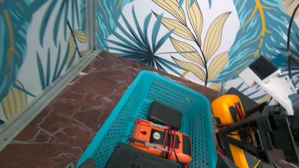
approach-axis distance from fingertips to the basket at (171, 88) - 34.4 centimetres
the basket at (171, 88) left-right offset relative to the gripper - right: 5.5 centimetres
